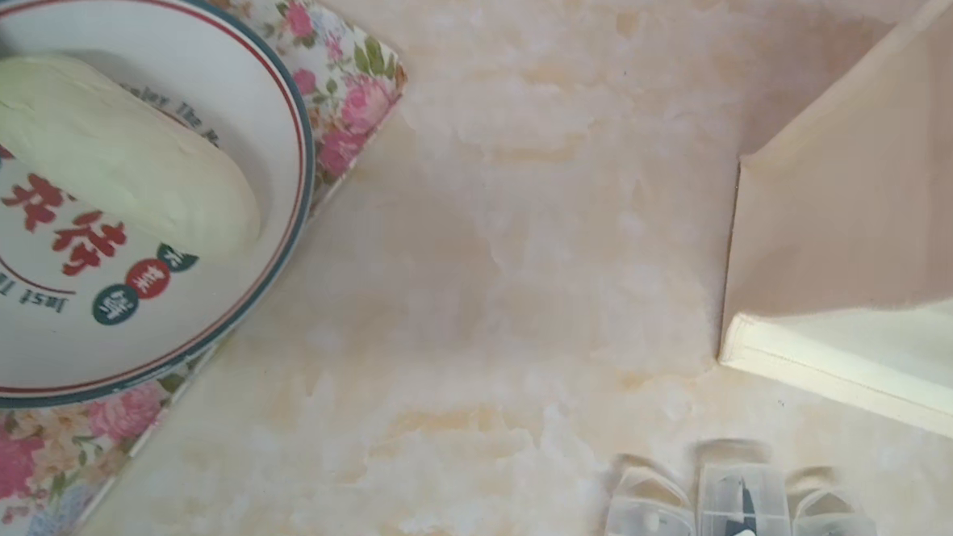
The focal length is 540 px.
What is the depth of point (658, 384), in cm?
28.5
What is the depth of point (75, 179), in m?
0.22
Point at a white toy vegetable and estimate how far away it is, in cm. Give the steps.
Location: (99, 141)
Edge pixels: (86, 201), (148, 104)
Apparent size = sqrt((148 - 86)**2 + (201 - 104)**2) = 115 px
Physical size ~ 4.6 cm
Depth = focal length * physical size / apparent size = 540 * 4.6 / 115 = 21.6 cm
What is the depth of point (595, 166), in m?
0.32
